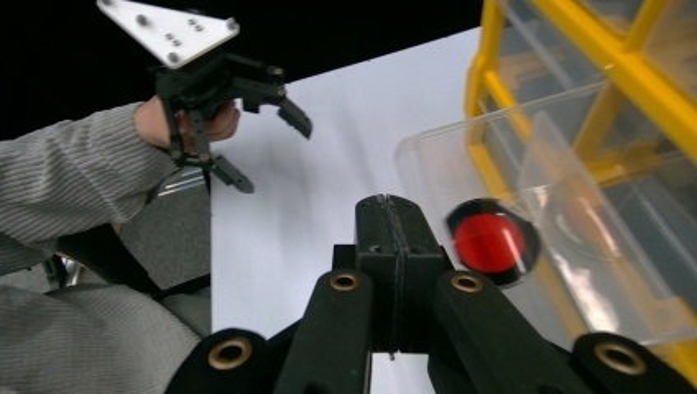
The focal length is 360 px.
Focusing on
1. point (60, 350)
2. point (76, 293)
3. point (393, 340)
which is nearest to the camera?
point (393, 340)

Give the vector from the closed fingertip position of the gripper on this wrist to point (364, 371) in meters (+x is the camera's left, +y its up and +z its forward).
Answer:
(0.006, -0.018, -0.059)

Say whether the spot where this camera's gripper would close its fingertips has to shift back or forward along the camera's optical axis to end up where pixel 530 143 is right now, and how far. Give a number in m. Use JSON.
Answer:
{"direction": "forward", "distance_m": 0.097}

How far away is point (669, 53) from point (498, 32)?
0.516 ft

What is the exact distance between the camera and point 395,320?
8.4cm

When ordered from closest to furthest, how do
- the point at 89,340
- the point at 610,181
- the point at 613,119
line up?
the point at 613,119 < the point at 610,181 < the point at 89,340

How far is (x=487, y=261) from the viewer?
219 mm

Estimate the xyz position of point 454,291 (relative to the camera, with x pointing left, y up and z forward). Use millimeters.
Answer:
(-21, -19, 71)

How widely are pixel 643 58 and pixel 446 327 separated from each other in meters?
0.18

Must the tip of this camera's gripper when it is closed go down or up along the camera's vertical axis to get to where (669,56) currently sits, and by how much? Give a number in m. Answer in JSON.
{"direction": "up", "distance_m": 0.070}

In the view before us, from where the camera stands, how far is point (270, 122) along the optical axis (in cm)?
50.4

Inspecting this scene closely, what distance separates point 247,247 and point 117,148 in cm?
16.8

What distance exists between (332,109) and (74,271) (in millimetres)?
1114

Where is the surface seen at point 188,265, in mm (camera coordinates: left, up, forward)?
(517, -218, 1157)

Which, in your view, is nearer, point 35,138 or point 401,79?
point 35,138

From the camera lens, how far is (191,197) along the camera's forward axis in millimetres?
1289

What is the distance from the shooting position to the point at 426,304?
0.273ft

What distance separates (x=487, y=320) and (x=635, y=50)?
0.592ft

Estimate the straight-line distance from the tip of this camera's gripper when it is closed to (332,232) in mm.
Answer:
281

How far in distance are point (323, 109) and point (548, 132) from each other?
0.35 m

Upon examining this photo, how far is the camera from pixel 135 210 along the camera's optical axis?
0.43 metres

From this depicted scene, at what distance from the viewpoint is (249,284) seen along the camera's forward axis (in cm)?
37.4

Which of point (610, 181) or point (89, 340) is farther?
point (89, 340)

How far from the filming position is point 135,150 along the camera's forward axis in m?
0.37

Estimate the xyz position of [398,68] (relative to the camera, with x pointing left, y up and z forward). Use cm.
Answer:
(-7.6, 19.2, 52.3)

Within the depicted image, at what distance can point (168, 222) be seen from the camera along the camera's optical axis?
1.25 m
